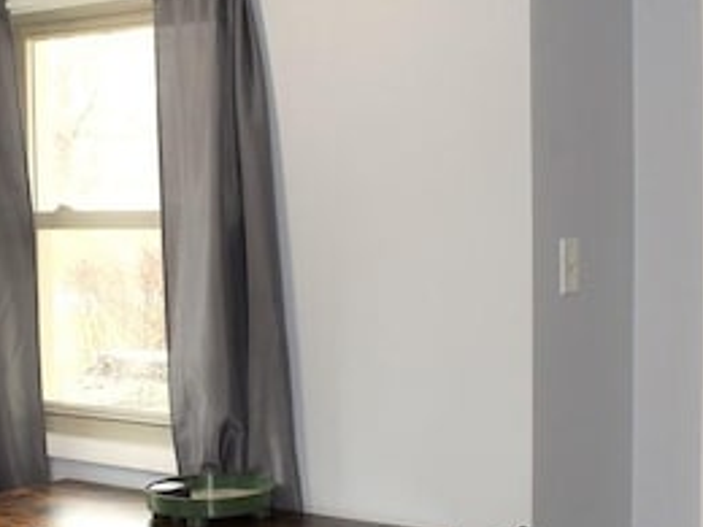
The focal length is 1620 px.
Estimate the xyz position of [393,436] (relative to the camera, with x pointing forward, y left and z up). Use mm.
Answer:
(3803, -98, -406)

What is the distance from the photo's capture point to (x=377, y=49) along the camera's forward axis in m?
3.78

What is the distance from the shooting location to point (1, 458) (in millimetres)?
4415

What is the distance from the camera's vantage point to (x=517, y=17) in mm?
3587

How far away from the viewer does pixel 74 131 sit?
4.57 metres

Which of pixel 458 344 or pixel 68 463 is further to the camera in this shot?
pixel 68 463

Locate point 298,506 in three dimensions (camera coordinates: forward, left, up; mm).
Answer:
(3894, 127, -588)

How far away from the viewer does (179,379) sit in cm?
398

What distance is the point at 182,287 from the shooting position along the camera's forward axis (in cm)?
397

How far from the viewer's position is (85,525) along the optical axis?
378 centimetres

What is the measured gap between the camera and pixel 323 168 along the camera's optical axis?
3889mm

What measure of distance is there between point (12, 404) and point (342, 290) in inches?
43.7

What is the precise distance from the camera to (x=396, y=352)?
3790 millimetres

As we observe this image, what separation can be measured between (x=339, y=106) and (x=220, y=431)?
2.73 ft

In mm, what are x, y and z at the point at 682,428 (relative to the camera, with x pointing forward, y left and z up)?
(3962, -792, -398)

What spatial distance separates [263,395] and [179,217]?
491 mm

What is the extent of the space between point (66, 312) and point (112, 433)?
400 mm

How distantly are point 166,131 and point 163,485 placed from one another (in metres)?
0.87

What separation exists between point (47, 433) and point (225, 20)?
1351mm
